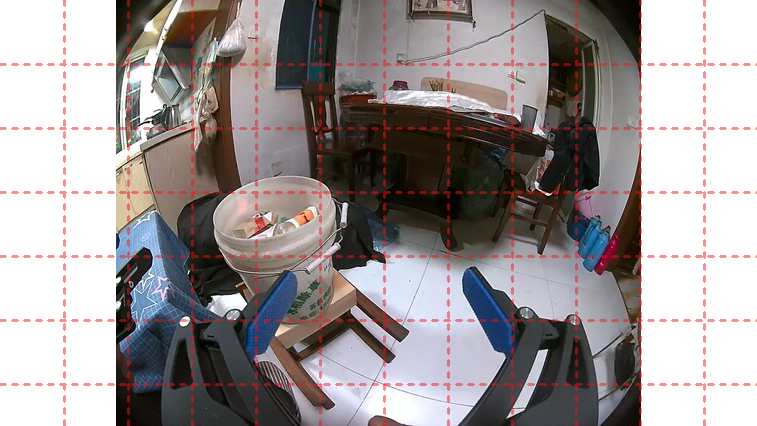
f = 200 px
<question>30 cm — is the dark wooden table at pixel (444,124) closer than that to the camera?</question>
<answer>no</answer>
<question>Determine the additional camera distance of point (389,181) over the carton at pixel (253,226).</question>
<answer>~128.6 cm</answer>
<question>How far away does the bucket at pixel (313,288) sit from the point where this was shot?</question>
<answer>~34.2 cm</answer>
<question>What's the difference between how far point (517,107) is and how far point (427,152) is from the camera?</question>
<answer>~40.8 cm</answer>
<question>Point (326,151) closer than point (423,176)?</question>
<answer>no</answer>
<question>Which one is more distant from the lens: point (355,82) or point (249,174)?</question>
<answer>point (355,82)</answer>
